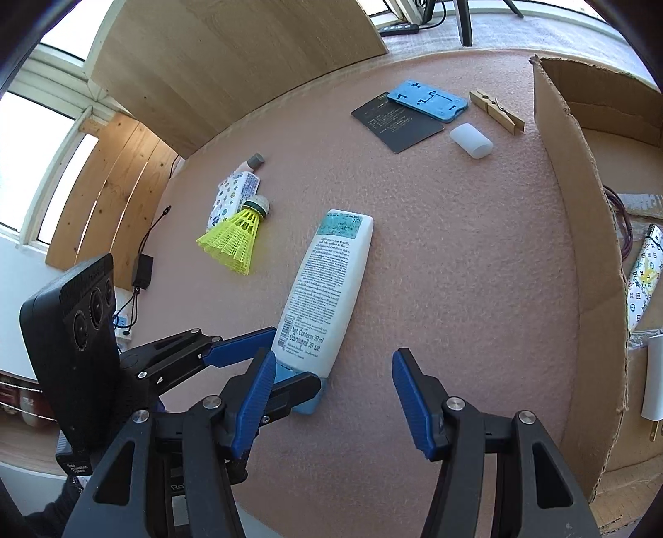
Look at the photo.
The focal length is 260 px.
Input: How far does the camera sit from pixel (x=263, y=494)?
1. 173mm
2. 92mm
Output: 1.
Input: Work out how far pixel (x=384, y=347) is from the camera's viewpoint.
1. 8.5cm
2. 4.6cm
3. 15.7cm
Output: 3.
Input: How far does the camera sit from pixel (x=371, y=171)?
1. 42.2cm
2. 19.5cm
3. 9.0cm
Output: 2.
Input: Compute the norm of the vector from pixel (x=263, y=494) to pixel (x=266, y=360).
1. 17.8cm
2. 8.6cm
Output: 1.
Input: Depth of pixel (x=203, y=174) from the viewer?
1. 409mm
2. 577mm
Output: 1.
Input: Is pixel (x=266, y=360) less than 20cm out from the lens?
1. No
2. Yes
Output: 2.
